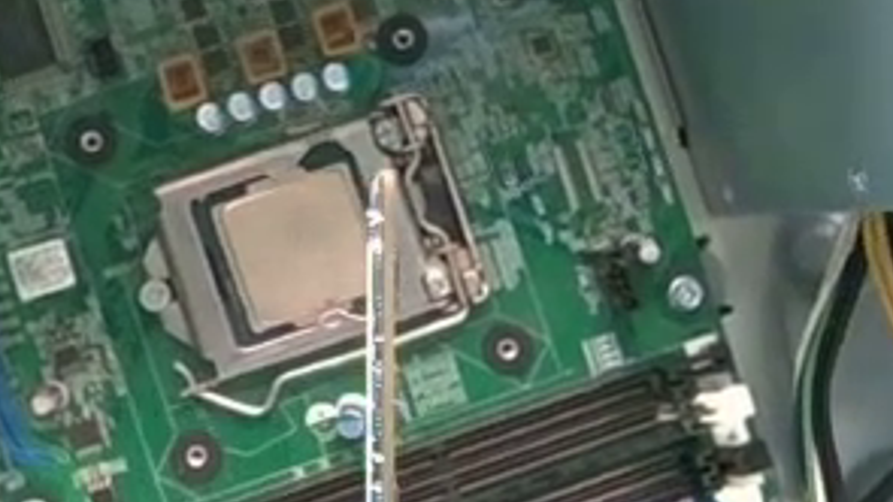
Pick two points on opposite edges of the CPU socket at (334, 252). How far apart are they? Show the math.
Physical size ≈ 7.3 cm
Edges: (161, 318), (462, 205)
Size in the image = √((462 - 161)² + (318 - 205)²) = 322 px
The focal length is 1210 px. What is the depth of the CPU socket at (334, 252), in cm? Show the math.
Depth = focal length · physical size / size in the image = 1210 · 7.3 / 322 = 27.4 cm
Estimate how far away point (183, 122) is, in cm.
27.3
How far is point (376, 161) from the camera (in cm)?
27.1
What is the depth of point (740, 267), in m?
0.29
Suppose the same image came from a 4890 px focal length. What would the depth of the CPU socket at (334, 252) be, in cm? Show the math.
Depth = focal length · physical size / size in the image = 4890 · 7.3 / 322 = 110.9 cm
